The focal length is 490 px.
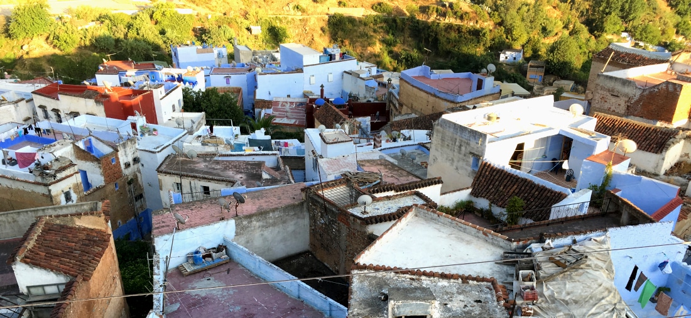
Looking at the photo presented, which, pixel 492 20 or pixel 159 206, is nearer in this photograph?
pixel 159 206

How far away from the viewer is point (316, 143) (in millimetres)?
23047

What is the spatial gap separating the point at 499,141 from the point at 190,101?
86.6ft

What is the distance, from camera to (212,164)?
24359 millimetres

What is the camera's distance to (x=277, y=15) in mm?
73750

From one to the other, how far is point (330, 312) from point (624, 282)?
8270 millimetres

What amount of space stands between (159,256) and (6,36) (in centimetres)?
5727

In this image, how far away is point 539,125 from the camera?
2045 cm

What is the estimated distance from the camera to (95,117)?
98.5 ft

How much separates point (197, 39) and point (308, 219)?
55.3 m

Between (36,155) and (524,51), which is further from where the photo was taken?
(524,51)

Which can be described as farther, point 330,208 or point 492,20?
point 492,20

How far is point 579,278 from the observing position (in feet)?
33.4

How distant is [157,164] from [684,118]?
2876cm

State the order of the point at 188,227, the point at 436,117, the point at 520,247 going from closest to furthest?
the point at 520,247, the point at 188,227, the point at 436,117

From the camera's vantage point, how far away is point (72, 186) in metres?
22.6

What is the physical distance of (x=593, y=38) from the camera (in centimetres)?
7656

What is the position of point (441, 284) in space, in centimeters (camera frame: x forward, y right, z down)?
(1028, 202, 262)

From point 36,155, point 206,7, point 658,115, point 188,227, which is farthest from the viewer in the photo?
point 206,7

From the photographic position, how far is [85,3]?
68688mm

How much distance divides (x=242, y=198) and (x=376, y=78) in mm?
34693

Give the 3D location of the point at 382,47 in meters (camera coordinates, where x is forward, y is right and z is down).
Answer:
(74.06, 5.54, -16.82)

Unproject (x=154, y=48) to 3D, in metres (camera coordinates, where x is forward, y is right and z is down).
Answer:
(61.41, -23.93, -13.79)
